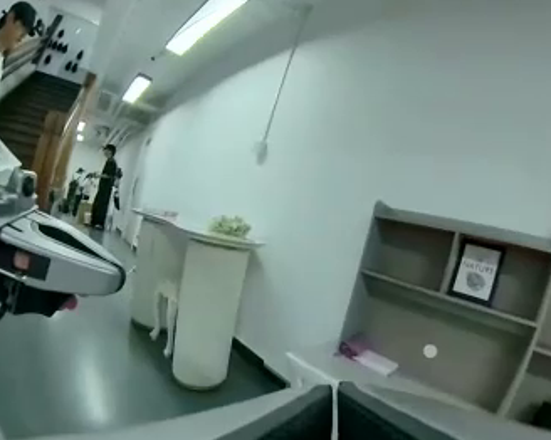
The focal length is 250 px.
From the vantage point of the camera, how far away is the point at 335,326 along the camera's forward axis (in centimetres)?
104.6

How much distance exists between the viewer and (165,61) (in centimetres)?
312.5

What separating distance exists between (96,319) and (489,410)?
214.2 centimetres

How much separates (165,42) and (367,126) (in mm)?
2869

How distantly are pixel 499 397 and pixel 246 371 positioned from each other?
124.7 cm

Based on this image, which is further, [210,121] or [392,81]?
[210,121]

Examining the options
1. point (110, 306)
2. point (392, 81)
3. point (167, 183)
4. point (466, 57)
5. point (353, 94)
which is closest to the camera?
point (466, 57)

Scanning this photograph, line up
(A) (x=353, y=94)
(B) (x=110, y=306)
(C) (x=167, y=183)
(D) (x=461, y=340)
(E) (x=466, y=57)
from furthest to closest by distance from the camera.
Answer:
(C) (x=167, y=183) > (B) (x=110, y=306) > (A) (x=353, y=94) > (E) (x=466, y=57) > (D) (x=461, y=340)

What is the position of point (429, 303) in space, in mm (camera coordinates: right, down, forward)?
(548, 293, 770)

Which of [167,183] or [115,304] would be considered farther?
[167,183]

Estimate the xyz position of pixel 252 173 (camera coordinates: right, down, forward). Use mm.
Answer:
(-154, -308, 1729)

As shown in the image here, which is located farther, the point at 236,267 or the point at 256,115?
the point at 256,115

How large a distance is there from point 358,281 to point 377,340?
10.57 inches

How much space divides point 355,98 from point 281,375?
4.968 feet

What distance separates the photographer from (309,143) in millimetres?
1396

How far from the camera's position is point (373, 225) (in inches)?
35.64

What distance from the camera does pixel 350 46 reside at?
1349mm

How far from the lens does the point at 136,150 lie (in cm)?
489.9

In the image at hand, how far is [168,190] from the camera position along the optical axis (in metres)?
2.915

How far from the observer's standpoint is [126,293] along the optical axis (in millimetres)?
2044

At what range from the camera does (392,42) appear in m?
1.135

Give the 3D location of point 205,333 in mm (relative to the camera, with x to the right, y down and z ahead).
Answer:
(-338, 513, 1115)

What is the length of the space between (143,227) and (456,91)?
184.4cm
